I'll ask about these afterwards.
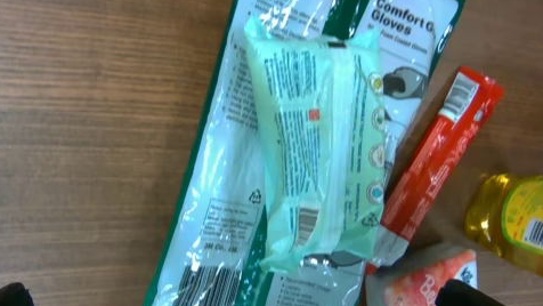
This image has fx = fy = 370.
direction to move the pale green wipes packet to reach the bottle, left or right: right
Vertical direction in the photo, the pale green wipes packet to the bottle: down.
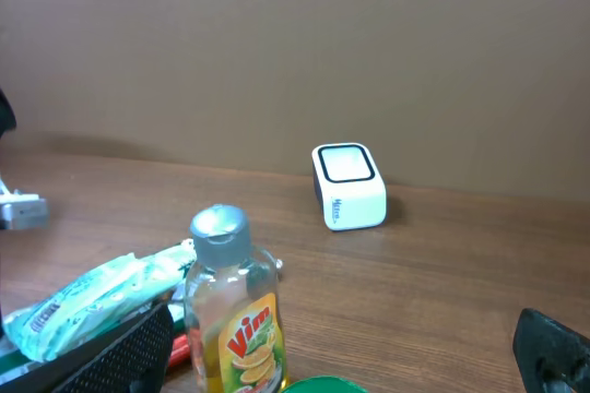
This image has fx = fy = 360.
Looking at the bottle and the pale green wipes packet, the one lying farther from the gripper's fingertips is the pale green wipes packet.
